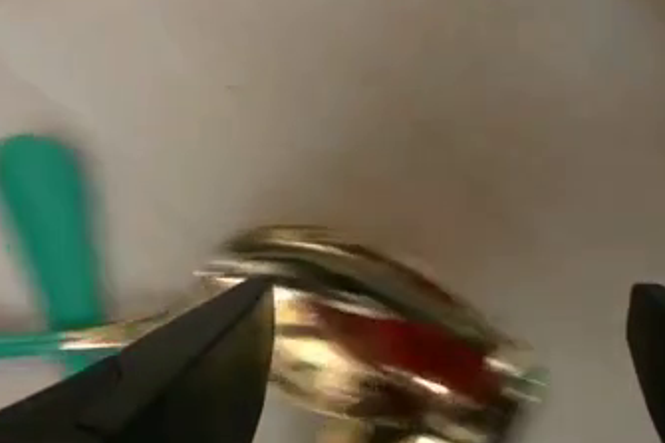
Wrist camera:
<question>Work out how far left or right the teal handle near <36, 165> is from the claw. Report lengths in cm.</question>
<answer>Left 8.6 cm.</answer>
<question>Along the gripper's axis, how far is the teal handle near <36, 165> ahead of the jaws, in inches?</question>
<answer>Approx. 1.3 in.</answer>
